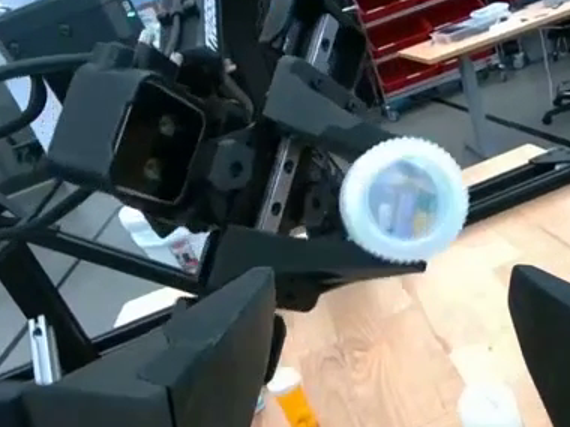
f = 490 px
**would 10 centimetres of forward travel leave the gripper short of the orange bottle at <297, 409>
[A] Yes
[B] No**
A

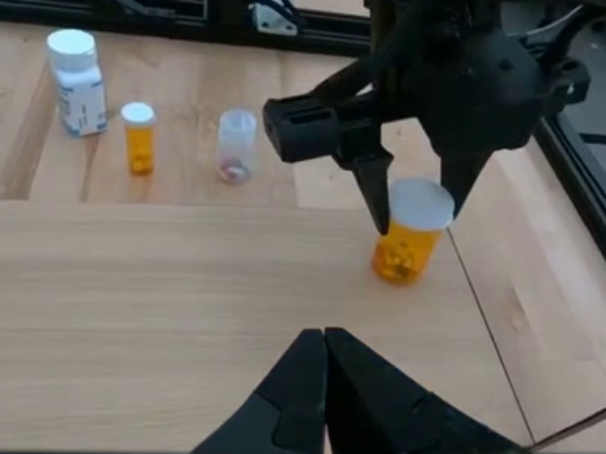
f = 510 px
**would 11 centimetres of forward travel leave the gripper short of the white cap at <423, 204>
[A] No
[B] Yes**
B

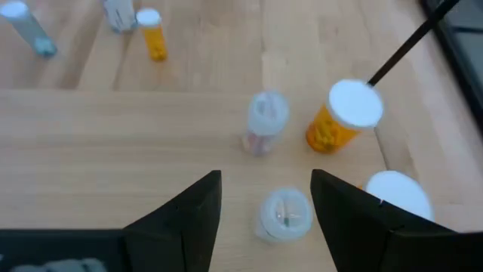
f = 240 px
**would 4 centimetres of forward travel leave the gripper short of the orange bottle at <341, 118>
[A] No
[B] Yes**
B

